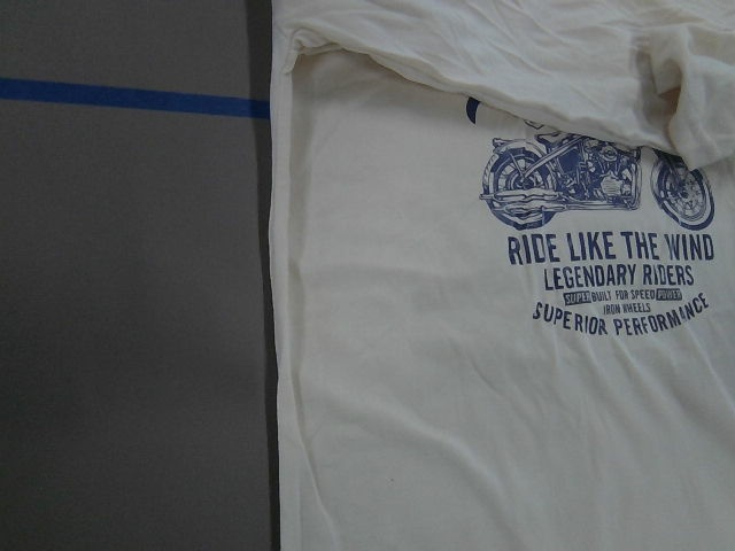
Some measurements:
the point at (493, 300) range from camera (centimeters): 29.0
the point at (623, 278)–the point at (142, 178) distance (centimeters): 27.2
estimated depth of the point at (583, 273) (centimeters): 31.2
the point at (142, 178)-to-point at (430, 77) depth gap (centimeters): 5.5
Euclidean distance the point at (583, 273) to the point at (430, 77) (centimeters): 14.5
the point at (623, 278) z-depth (centimeters): 32.1
